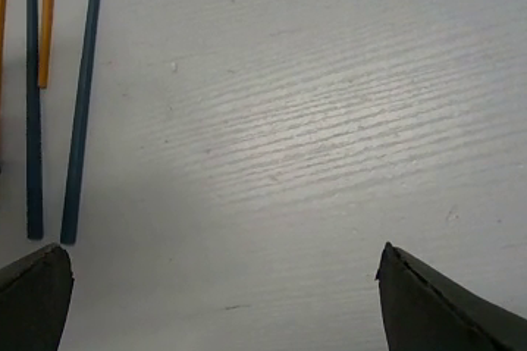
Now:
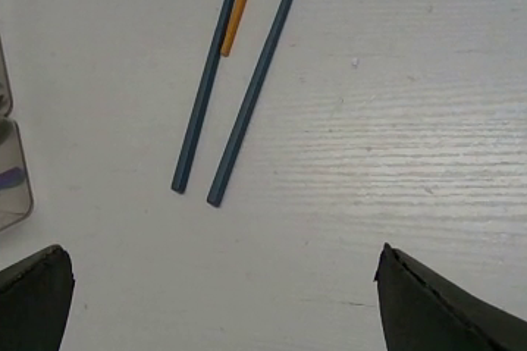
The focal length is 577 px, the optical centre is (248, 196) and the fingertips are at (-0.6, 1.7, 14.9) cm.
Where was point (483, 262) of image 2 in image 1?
[339, 235]
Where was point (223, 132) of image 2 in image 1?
[62, 168]
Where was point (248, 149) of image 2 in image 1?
[89, 179]
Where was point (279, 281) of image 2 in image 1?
[154, 304]
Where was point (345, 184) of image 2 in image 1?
[194, 191]
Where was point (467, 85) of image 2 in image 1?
[285, 67]
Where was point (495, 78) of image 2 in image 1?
[309, 54]
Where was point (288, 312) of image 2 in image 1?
[170, 333]
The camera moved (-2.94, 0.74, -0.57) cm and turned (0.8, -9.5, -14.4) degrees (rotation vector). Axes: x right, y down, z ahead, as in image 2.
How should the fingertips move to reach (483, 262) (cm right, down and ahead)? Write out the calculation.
In image 1: (339, 235)
Lens distortion: small
Corrected for the turn = (339, 235) rotated by (-0.8, 9.5, 14.4) degrees = (425, 279)
Shift in x = 425 - 483 = -58 px
Pixels from centre = 425 - 248 = 177 px
Depth = (focal length * move right - pixels from centre * move ahead) / shift = (577 * (-2.94) - 177 * (-0.57)) / (-58) = (-1696.38 - (-100.89)) / (-58) = -1595.49 / (-58) = 27.5 cm
Right of the camera = (x - centre x) * depth / focal length = (483 - 248) * 27.5 / 577 = 11.2 cm
Down from the camera = (y - centre y) * depth / focal length = (262 - 196) * 27.5 / 577 = 3.1 cm
From the fingertips = (right, down, depth) - fingertips = (11.2, 3.1, 27.5) - (-0.6, 1.7, 14.9) = (11.8, 1.4, 12.6) cm
Would closing now pinch that exact spot? no
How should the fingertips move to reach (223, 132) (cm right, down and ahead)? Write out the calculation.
In image 1: (62, 168)
Lens distortion: small
Corrected for the turn = (62, 168) rotated by (-0.8, 9.5, 14.4) degrees = (173, 145)
Shift in x = 173 - 223 = -50 px
Pixels from centre = 173 - 248 = -75 px
Depth = (focal length * move right - pixels from centre * move ahead) / shift = (577 * (-2.94) - (-75) * (-0.57)) / (-50) = (-1696.38 - 42.75) / (-50) = -1739.13 / (-50) = 34.8 cm
Right of the camera = (x - centre x) * depth / focal length = (223 - 248) * 34.8 / 577 = -1.5 cm
Down from the camera = (y - centre y) * depth / focal length = (132 - 196) * 34.8 / 577 = -3.9 cm
From the fingertips = (right, down, depth) - fingertips = (-1.5, -3.9, 34.8) - (-0.6, 1.7, 14.9) = (-0.9, -5.6, 19.9) cm
Would closing now pinch that exact spot? no
